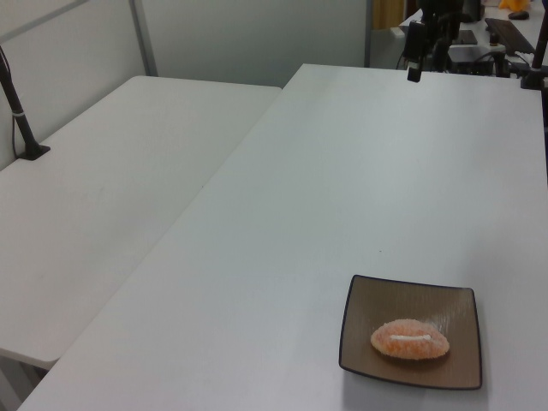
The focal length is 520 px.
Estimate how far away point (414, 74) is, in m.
0.890
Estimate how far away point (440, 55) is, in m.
0.951
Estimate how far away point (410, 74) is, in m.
0.897
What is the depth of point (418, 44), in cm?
84.6
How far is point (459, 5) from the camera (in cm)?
83.9
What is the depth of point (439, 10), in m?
0.837
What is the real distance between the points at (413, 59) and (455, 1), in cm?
10.7
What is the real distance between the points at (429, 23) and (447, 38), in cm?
7.8
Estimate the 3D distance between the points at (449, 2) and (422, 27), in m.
0.058
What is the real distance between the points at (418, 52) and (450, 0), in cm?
9.1
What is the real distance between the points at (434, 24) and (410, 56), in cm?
6.5
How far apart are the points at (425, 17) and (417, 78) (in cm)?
9.9
